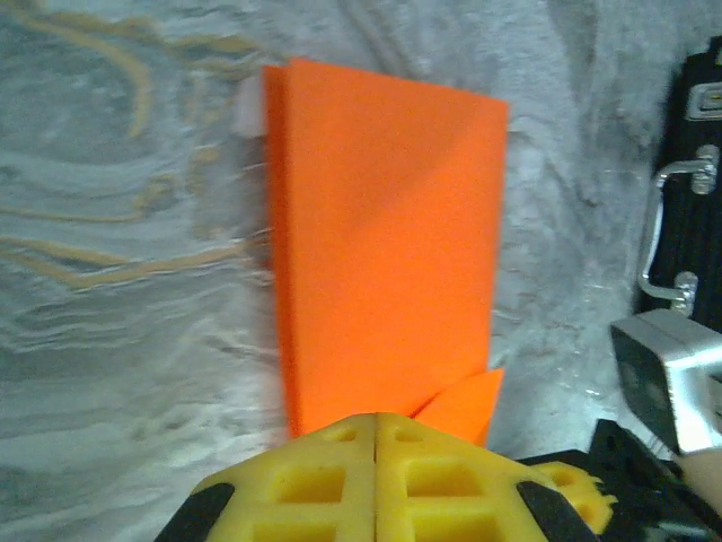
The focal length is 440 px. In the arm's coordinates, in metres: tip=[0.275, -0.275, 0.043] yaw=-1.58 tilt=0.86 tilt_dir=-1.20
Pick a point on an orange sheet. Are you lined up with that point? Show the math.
Orange sheet: at (387, 164)
Where the gripper would land if it went straight down: (287, 395)
Error right in the image ≈ 0.034 m
Error up in the image ≈ 0.059 m
Image right, in the arm's axes = (cos(yaw), sin(yaw)) = (cos(-1.58), sin(-1.58)) = (-0.009, -1.000)
Image up, in the arm's axes = (-sin(yaw), cos(yaw)) = (1.000, -0.009)
Move = error right × image right + error up × image up = 0.034 × (-0.009, -1.000) + 0.059 × (1.000, -0.009) = (0.059, -0.035) m
New position = tip + move = (0.275, -0.275) + (0.059, -0.035) = (0.334, -0.310) m
Length of the move = √(0.059² + (-0.035)²) = 0.069 m
Lined up (within 0.02 m)? 0.069 ≥ 0.02, so no
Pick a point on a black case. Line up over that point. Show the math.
Black case: at (690, 234)
Where the gripper would land if it went straight down: (287, 395)
Error right in the image ≈ 0.346 m
Error up in the image ≈ 0.022 m
Image right, in the arm's axes = (cos(yaw), sin(yaw)) = (cos(-1.58), sin(-1.58)) = (-0.009, -1.000)
Image up, in the arm's axes = (-sin(yaw), cos(yaw)) = (1.000, -0.009)
Move = error right × image right + error up × image up = 0.346 × (-0.009, -1.000) + 0.022 × (1.000, -0.009) = (0.019, -0.346) m
New position = tip + move = (0.275, -0.275) + (0.019, -0.346) = (0.294, -0.621) m
Length of the move = √(0.019² + (-0.346)²) = 0.347 m
Lined up to begin with (within 0.02 m)? 0.347 ≥ 0.02, so no
